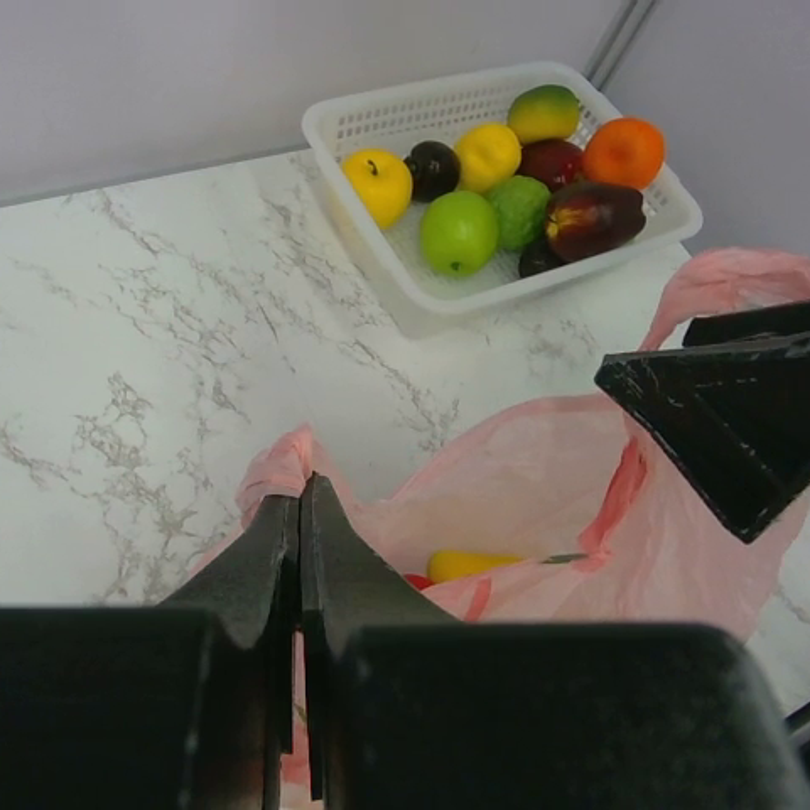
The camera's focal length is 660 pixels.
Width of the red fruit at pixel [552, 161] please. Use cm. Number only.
6.4

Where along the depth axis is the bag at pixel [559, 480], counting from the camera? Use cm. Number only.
34.6

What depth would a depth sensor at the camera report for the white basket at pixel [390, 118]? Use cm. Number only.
68.3

